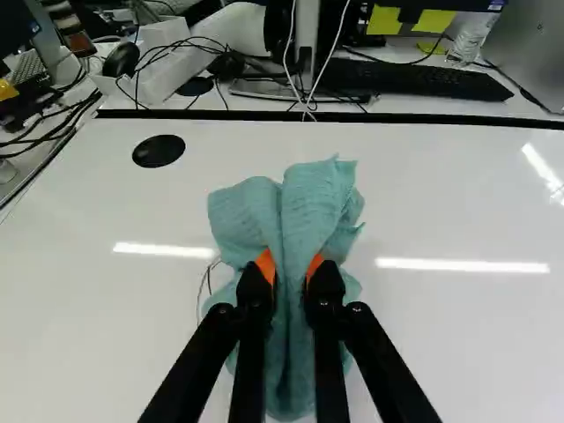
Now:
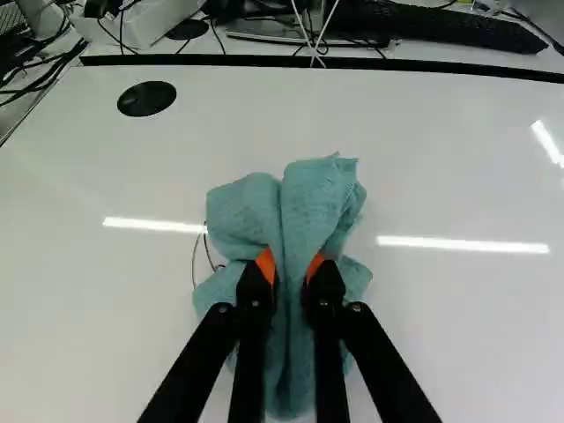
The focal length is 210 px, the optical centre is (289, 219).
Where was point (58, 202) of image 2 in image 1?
[77, 248]
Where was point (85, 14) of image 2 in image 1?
[103, 73]
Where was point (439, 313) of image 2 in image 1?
[418, 349]
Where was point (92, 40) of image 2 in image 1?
[109, 95]
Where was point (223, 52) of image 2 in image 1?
[226, 108]
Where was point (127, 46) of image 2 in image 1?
[141, 103]
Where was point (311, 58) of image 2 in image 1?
[303, 113]
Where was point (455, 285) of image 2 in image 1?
[431, 321]
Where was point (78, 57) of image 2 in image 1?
[95, 109]
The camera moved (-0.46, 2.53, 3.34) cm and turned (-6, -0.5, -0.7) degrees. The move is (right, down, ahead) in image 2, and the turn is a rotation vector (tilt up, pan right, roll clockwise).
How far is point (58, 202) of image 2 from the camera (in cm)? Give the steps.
In image 1: (77, 248)
Lens distortion: too large to triangulate
Estimated depth ≈ 23.0 cm
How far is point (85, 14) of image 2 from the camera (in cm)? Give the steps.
In image 1: (103, 73)
Lens distortion: too large to triangulate
Estimated depth ≈ 36.8 cm
